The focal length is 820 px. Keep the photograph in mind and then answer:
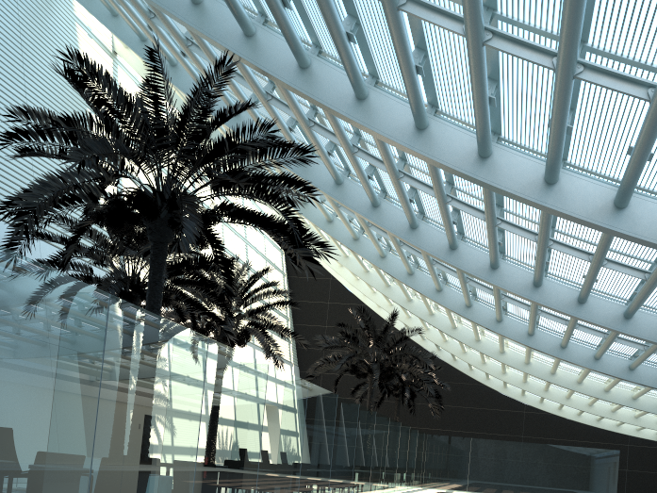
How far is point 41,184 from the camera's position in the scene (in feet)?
37.7

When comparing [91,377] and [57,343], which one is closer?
[57,343]

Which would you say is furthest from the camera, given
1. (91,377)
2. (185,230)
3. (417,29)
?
(185,230)

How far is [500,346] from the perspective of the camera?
89.1 feet

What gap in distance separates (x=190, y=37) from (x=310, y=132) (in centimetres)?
292

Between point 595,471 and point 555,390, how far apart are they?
663 cm

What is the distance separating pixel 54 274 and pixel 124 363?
166 cm

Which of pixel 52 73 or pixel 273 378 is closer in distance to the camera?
pixel 273 378

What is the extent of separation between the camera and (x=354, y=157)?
606 inches

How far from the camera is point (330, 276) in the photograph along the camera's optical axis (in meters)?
43.9

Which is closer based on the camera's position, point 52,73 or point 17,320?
point 17,320

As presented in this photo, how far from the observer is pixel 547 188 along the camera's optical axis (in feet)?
36.2

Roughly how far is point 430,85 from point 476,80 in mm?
1944

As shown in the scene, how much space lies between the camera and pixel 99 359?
8619 mm

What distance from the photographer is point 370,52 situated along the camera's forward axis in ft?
37.2

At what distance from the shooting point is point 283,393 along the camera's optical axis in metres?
15.1

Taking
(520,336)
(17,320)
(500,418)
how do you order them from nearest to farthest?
(17,320)
(520,336)
(500,418)

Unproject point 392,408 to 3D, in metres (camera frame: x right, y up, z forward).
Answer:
(3.25, -8.20, 41.35)

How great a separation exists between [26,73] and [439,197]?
1238 centimetres

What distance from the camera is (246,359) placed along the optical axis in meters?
13.1

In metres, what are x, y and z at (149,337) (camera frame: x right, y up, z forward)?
(-2.09, -1.07, 9.74)

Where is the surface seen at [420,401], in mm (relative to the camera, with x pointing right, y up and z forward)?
(4683, -7772, 41136)

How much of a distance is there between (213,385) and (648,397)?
20.0 m
